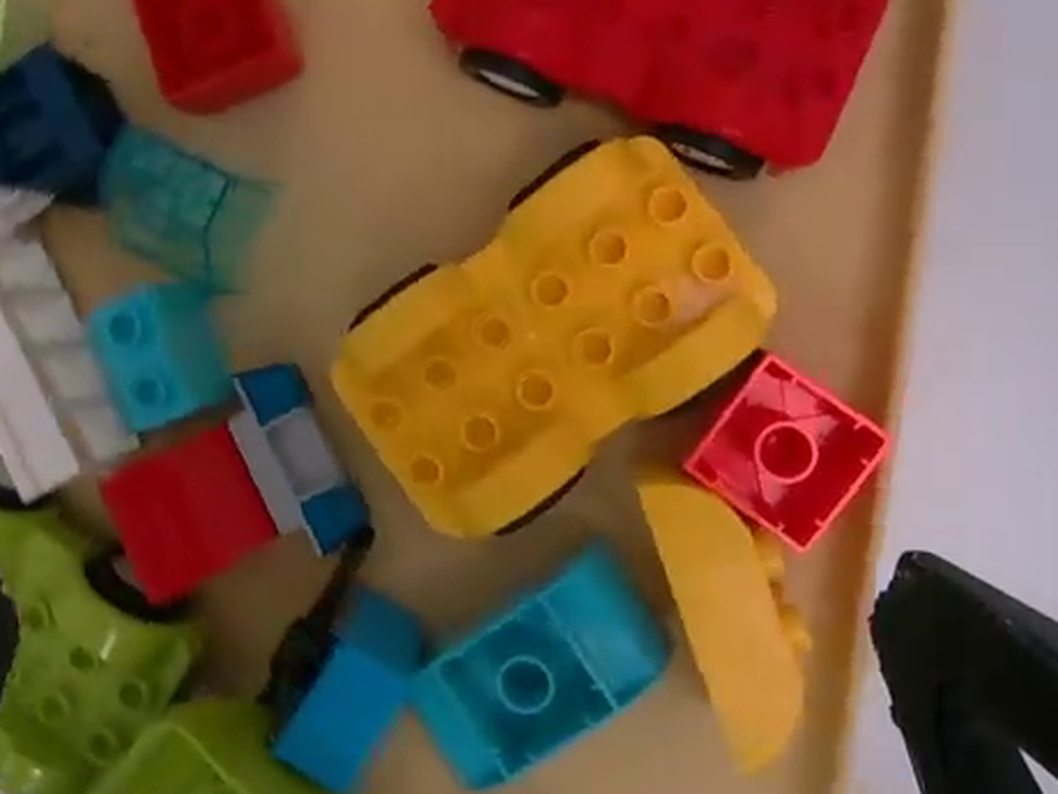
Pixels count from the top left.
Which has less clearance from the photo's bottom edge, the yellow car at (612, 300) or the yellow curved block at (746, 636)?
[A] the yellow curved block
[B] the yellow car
[A]
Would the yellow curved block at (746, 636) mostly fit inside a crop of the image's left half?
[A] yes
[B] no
[B]
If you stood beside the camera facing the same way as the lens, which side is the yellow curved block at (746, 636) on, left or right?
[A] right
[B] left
[A]
